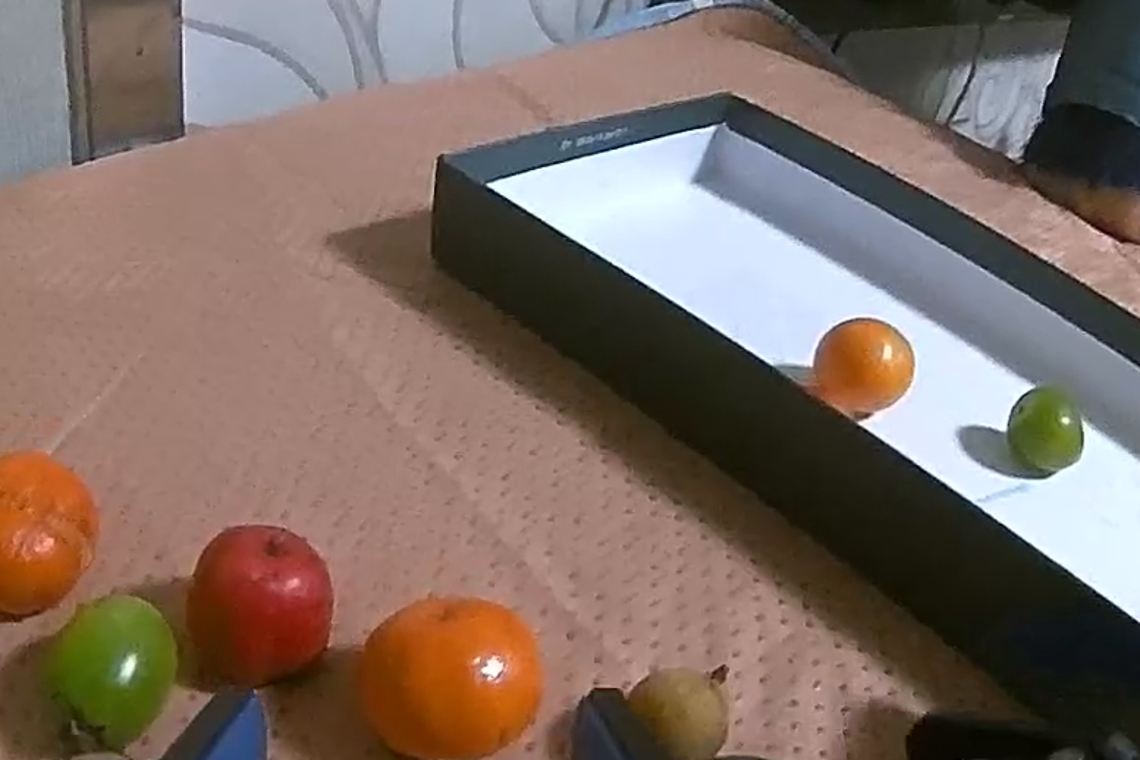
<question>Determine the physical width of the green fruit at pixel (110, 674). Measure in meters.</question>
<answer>roughly 0.026 meters</answer>
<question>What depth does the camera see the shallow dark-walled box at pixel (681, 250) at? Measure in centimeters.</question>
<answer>I'd estimate 42.7 centimeters.</answer>
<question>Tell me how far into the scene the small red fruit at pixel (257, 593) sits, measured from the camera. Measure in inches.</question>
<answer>It's 9.2 inches away.</answer>
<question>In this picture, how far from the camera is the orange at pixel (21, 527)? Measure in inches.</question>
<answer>I'd estimate 9.6 inches.</answer>
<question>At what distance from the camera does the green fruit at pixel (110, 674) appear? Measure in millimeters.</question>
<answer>It's roughly 218 millimeters from the lens.</answer>
